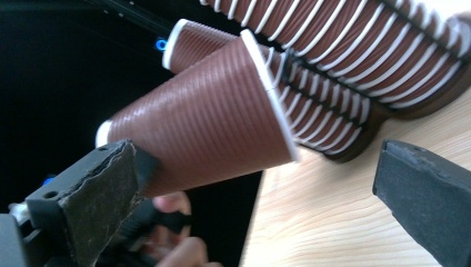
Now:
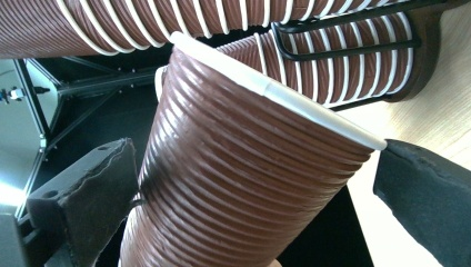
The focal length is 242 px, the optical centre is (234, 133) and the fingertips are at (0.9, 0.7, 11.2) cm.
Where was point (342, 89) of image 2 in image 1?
[304, 127]
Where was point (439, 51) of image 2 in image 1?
[372, 142]
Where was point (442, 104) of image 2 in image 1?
[354, 176]
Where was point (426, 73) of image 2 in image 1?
[357, 151]
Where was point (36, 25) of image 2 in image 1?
out of view
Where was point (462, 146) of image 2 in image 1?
[351, 208]
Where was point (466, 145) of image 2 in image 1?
[351, 208]
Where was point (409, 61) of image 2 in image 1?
[353, 137]
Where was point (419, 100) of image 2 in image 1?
[342, 168]
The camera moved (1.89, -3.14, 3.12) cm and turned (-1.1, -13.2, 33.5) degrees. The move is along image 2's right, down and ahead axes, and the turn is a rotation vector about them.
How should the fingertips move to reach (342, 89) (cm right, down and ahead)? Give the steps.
Same point in image 1: (304, 127)
Lens distortion: small
Without the rotation = (304, 127) rotated by (1.1, 13.2, -33.5) degrees = (348, 64)
Parallax in y = 64 - 89 = -25 px
Pixels from centre = 64 - 133 = -69 px
Depth = (focal length × move down - pixels from centre × move ahead) / parallax = (242 × (-3.14) - (-69) × 3.12) / (-25) = (-759.88 - (-215.28)) / (-25) = -544.6 / (-25) = 21.8 cm
Right of the camera = (x - centre x) × depth / focal length = (342 - 234) × 21.8 / 242 = 9.7 cm
Down from the camera = (y - centre y) × depth / focal length = (89 - 133) × 21.8 / 242 = -4.0 cm
Offset = (right, down, depth) - fingertips = (9.7, -4.0, 21.8) - (0.9, 0.7, 11.2) = (8.8, -4.7, 10.6) cm
Would closing now pinch that exact spot? no
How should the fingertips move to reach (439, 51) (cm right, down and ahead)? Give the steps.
Same point in image 1: (372, 142)
Lens distortion: small
Without the rotation = (372, 142) rotated by (1.1, 13.2, -33.5) degrees = (432, 29)
Parallax in y = 29 - 51 = -22 px
Pixels from centre = 29 - 133 = -104 px
Depth = (focal length × move down - pixels from centre × move ahead) / parallax = (242 × (-3.14) - (-104) × 3.12) / (-22) = (-759.88 - (-324.48)) / (-22) = -435.4 / (-22) = 19.8 cm
Right of the camera = (x - centre x) × depth / focal length = (439 - 234) × 19.8 / 242 = 16.8 cm
Down from the camera = (y - centre y) × depth / focal length = (51 - 133) × 19.8 / 242 = -6.7 cm
Offset = (right, down, depth) - fingertips = (16.8, -6.7, 19.8) - (0.9, 0.7, 11.2) = (15.9, -7.4, 8.6) cm
Would closing now pinch that exact spot? no
